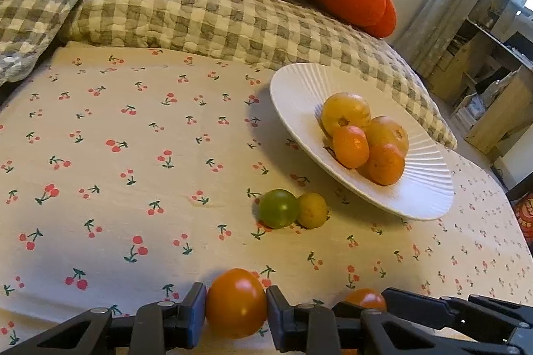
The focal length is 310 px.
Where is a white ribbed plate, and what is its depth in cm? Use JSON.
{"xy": [420, 186], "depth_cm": 26.6}
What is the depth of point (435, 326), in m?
0.150
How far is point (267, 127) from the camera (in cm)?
28.3
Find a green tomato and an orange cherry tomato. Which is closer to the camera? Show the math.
Green tomato: at (277, 207), depth ≈ 20.7 cm
Orange cherry tomato: at (236, 304), depth ≈ 14.0 cm
Comparison: 14.0 < 20.7
Closer: orange cherry tomato
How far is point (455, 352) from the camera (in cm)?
5.9
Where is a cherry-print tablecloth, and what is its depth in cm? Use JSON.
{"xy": [145, 154], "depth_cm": 22.3}
